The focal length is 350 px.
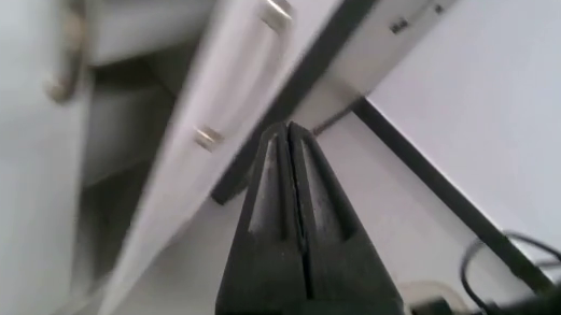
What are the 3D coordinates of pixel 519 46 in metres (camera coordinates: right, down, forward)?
(0.684, -0.320, 1.035)

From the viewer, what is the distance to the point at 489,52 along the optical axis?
1079 millimetres

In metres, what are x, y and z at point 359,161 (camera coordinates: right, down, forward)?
(0.276, 0.014, 1.284)

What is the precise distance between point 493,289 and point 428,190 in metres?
0.403

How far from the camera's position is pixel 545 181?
3.819 feet

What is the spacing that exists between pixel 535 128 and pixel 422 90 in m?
0.349

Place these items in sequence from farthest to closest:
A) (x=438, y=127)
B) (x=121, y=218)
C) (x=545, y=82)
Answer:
(x=438, y=127) > (x=545, y=82) > (x=121, y=218)

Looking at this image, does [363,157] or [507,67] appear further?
[363,157]

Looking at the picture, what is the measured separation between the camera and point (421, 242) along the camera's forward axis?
124.7cm

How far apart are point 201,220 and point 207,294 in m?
0.181

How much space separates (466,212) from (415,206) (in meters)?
0.210

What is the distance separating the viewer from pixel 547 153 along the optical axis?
1.125 metres

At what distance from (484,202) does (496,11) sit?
0.659 meters

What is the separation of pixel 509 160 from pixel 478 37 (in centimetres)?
42.2

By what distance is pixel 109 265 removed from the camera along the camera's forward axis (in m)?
0.587

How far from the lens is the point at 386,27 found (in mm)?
661

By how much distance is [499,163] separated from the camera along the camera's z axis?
1.216 meters

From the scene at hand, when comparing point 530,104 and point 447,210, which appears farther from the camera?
point 447,210

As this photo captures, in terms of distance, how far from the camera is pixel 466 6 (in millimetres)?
1053

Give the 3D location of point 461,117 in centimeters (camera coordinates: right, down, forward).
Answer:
(60.6, -13.6, 121.7)

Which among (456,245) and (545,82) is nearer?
(545,82)

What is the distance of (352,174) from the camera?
1231 millimetres

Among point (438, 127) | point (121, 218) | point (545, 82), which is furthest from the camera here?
point (438, 127)
